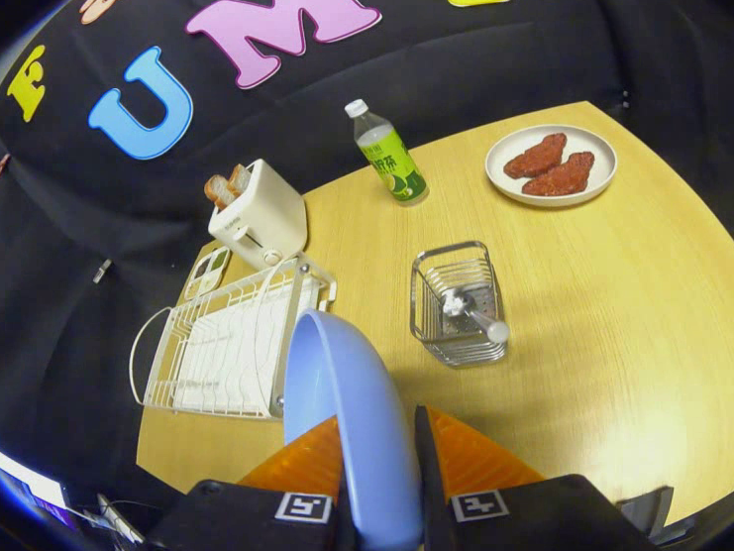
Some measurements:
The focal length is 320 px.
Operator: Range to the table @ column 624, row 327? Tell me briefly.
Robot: 24.2 centimetres from the camera.
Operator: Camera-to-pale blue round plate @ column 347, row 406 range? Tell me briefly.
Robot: 9.6 centimetres or so.
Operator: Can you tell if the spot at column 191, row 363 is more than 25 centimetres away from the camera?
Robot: yes
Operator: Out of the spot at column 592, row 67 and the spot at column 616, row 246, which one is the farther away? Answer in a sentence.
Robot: The spot at column 592, row 67 is deeper.
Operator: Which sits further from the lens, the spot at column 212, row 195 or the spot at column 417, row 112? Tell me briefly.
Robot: The spot at column 417, row 112.
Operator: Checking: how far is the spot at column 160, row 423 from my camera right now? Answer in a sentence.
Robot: That's 56.0 centimetres.
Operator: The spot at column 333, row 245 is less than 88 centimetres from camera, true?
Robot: yes
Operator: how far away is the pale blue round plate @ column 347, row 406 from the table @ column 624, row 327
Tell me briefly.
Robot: Roughly 29.8 centimetres in a straight line.
